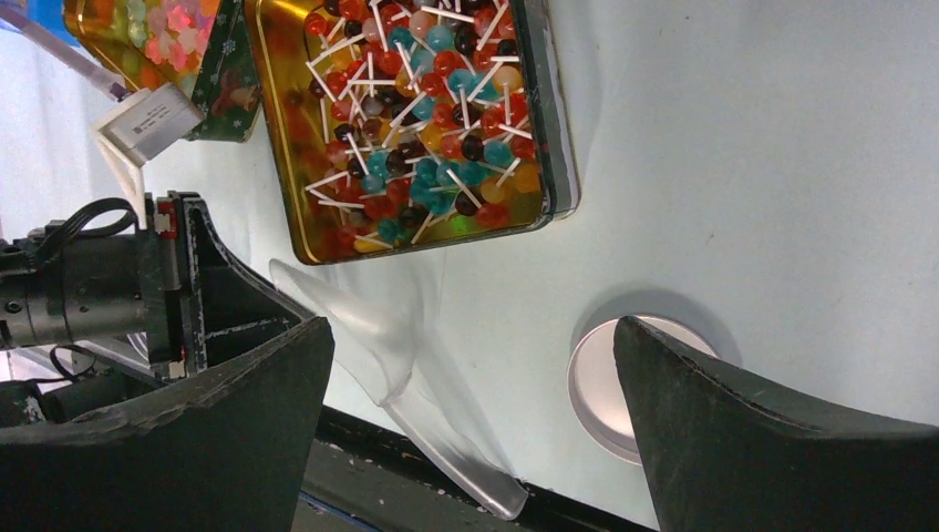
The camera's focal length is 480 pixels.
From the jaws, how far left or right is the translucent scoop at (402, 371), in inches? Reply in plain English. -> The lateral shift required before the jaws line up with the translucent scoop at (402, 371) is 2.0 inches to the left.
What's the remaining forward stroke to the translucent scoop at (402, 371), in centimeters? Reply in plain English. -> The fingertips would come level with the translucent scoop at (402, 371) after a forward move of 7.9 centimeters.
